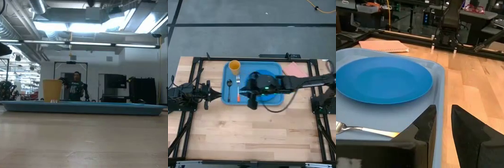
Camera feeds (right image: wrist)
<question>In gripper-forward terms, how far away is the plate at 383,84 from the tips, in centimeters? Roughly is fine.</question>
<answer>28 cm</answer>
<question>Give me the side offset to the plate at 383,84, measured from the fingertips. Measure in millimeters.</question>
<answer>133 mm to the left</answer>
